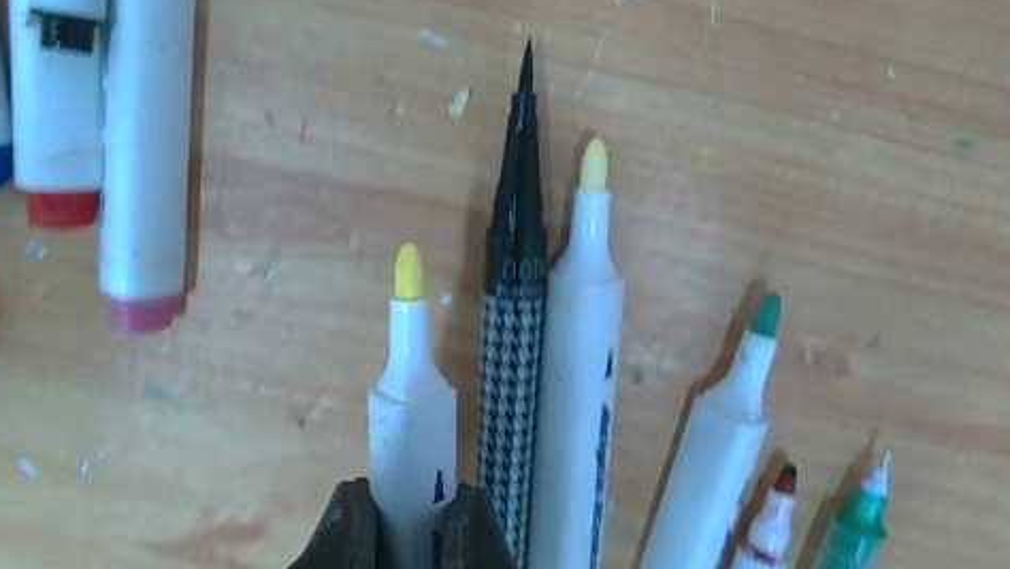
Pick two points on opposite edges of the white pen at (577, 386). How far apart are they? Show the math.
True span ~ 1.2 cm
Endpoints: (539, 383), (613, 389)
Span in the image = sqrt((613 - 539)**2 + (389 - 383)**2) = 74 px
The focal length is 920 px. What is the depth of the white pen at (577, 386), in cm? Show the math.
Distance from the camera = focal length * true span / span in the image = 920 * 1.2 / 74 = 14.9 cm
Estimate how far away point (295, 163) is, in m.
0.146
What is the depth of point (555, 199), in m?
0.146
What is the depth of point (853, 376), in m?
0.153
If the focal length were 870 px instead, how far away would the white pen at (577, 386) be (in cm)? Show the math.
Distance from the camera = focal length * true span / span in the image = 870 * 1.2 / 74 = 14.1 cm
